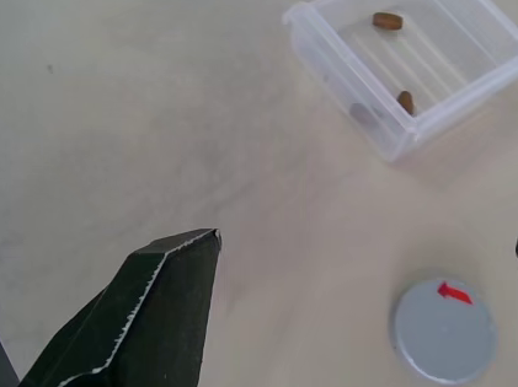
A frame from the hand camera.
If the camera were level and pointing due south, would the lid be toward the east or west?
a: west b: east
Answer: a: west
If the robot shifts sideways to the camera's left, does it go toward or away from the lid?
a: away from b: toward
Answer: a: away from
